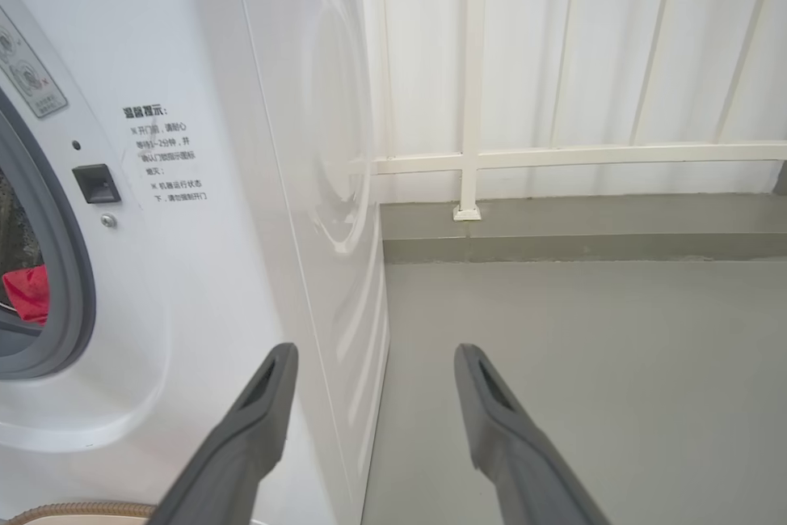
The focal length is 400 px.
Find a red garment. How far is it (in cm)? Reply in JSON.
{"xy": [27, 280], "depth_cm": 33.9}
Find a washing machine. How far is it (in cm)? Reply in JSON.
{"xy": [117, 142], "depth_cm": 18.5}
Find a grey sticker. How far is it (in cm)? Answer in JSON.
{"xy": [27, 63], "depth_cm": 18.8}
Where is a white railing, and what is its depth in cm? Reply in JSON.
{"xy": [469, 160], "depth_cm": 90.2}
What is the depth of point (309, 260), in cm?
27.9
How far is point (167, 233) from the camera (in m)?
0.208
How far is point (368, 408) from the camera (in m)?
0.498
